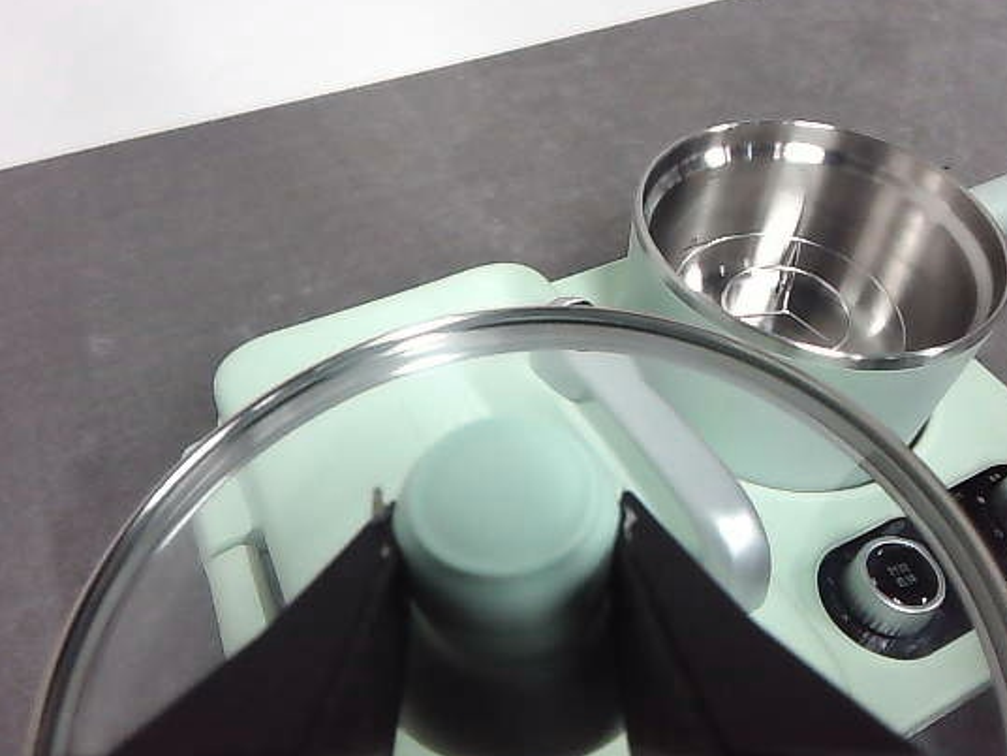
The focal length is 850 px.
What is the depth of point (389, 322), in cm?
39.6
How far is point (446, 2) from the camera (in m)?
0.678
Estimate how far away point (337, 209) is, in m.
0.584
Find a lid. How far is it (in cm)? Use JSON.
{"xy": [525, 457], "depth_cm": 11.5}
